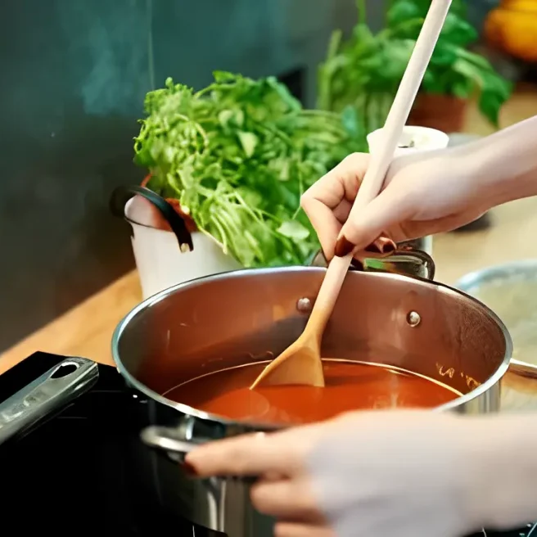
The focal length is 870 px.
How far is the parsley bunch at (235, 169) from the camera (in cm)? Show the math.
Edge pixels: (134, 140), (316, 242)
True size: about 23.9 cm
Size in pixels = sqrt((316 - 134)^2 + (242 - 140)^2) = 209 px
Depth = focal length * true size / size in pixels = 870 * 23.9 / 209 = 99.5 cm
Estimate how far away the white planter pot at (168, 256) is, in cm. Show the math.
Edge pixels: (141, 299), (242, 266)
True size: about 11.7 cm
Size in pixels = sqrt((242 - 141)^2 + (299 - 266)^2) = 106 px
Depth = focal length * true size / size in pixels = 870 * 11.7 / 106 = 96.0 cm
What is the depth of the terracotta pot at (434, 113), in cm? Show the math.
Edge pixels: (412, 106), (465, 118)
True size: about 8.6 cm
Size in pixels = sqrt((465 - 412)^2 + (118 - 106)^2) = 54 px
Depth = focal length * true size / size in pixels = 870 * 8.6 / 54 = 138.6 cm
